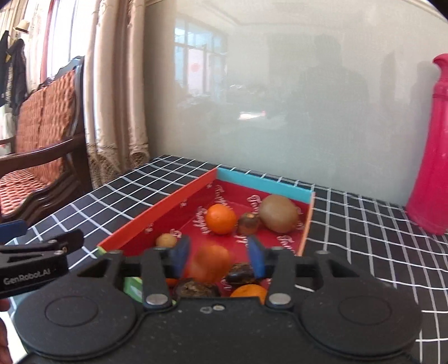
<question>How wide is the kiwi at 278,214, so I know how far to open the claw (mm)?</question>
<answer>Approx. 62mm.</answer>
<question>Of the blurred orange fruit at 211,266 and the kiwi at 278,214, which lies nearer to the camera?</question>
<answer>The blurred orange fruit.</answer>
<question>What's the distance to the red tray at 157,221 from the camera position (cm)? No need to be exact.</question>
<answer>Approx. 25cm.</answer>
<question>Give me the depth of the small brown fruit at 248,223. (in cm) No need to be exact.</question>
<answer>Approx. 28cm.</answer>
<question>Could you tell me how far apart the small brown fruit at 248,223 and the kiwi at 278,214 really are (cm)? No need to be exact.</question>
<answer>Approx. 4cm.</answer>
